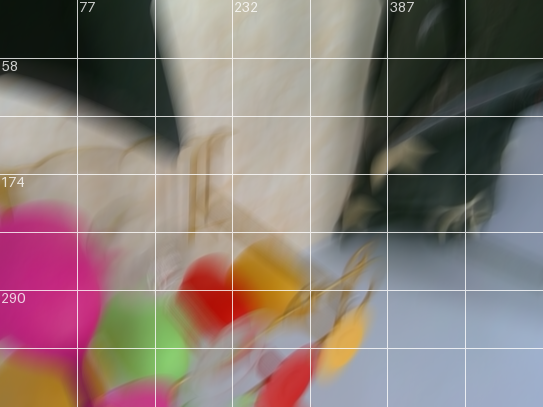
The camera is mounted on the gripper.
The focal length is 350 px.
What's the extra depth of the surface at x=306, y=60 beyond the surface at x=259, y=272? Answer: My estimate is 0.202 metres.
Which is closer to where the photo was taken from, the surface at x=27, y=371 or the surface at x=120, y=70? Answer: It looks like the surface at x=120, y=70 is nearer.
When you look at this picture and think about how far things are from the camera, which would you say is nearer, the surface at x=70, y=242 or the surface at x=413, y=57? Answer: The surface at x=413, y=57 is closer.
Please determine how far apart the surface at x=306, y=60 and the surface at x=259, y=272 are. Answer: About 0.411 metres apart.
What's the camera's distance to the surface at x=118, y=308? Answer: Maybe 0.349 metres.
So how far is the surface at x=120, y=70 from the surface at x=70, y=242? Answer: It comes to 0.205 metres.
